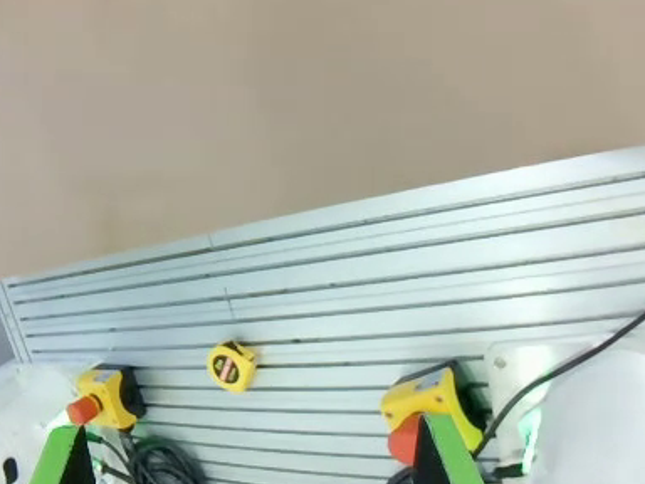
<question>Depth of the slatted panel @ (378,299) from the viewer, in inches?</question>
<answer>24.3in.</answer>
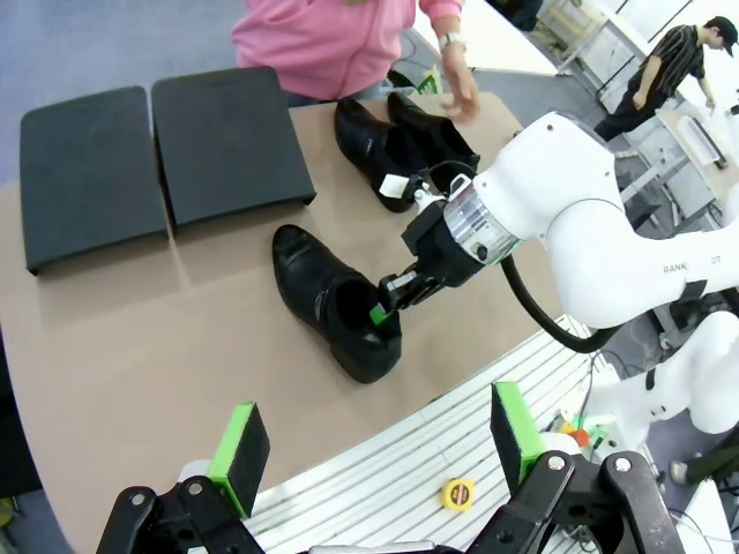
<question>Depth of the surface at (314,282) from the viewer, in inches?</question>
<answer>21.5in.</answer>
